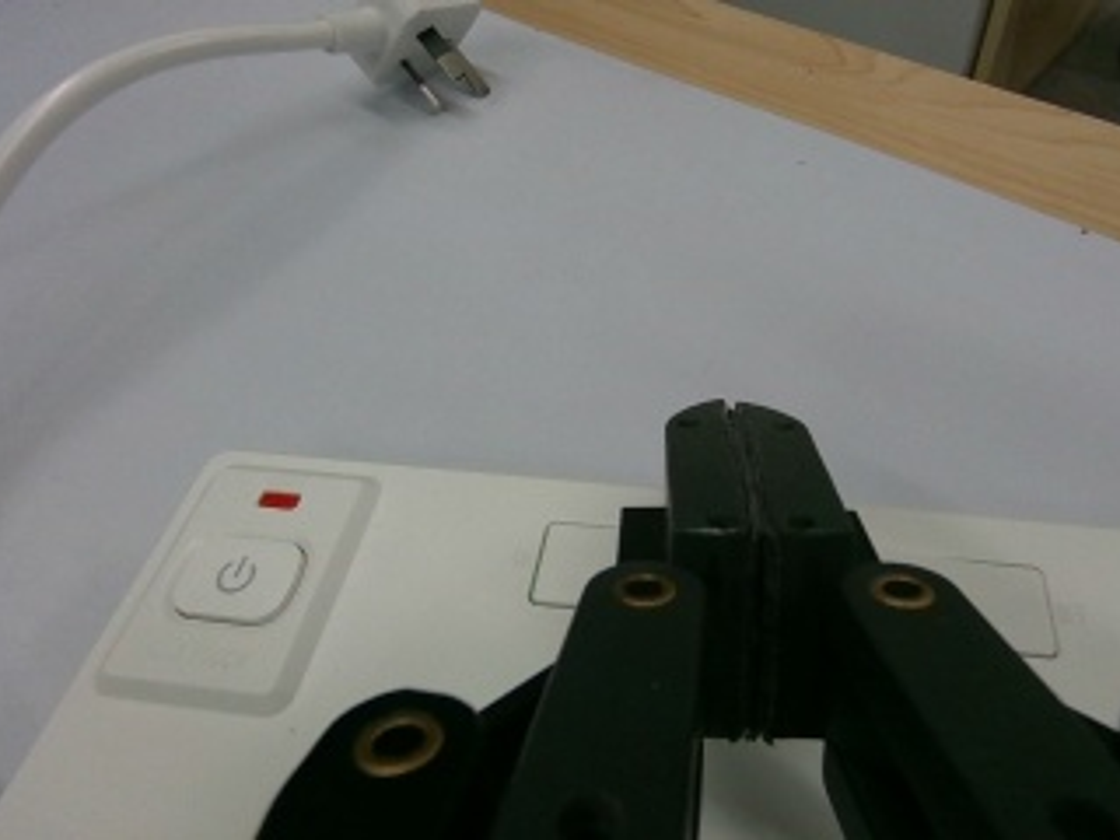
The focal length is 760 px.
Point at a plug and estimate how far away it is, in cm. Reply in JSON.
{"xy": [404, 47], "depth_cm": 23.2}
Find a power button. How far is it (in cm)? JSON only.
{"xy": [239, 568], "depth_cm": 11.3}
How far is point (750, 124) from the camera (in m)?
0.23
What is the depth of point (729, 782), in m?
0.08
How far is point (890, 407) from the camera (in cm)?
16.1
